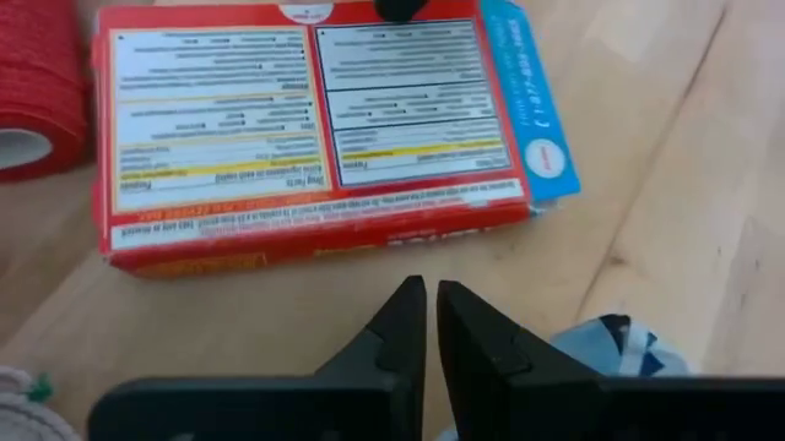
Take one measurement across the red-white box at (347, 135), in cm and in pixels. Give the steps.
Actual size ≈ 13.2 cm
Opposite edges: (97, 141), (561, 131)
Size in the image = √((561 − 97)² + (141 − 131)²) = 464 px
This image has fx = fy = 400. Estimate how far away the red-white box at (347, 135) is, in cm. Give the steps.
Distance from the camera = focal length × actual size ÷ size in the image = 400 × 13.2 ÷ 464 = 11.4 cm
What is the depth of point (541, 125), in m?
0.125
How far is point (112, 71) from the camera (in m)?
0.105
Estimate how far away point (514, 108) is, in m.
0.125
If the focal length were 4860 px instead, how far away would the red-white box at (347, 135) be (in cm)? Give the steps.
Distance from the camera = focal length × actual size ÷ size in the image = 4860 × 13.2 ÷ 464 = 138.3 cm
